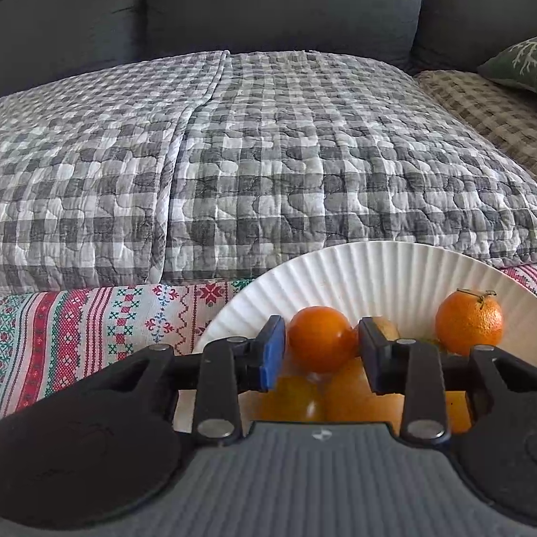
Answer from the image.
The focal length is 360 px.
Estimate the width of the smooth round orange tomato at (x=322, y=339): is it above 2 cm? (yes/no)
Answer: Yes
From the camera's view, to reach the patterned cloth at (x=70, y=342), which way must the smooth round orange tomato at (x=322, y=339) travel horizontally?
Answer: Left
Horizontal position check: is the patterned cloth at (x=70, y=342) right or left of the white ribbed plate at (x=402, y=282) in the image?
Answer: Left
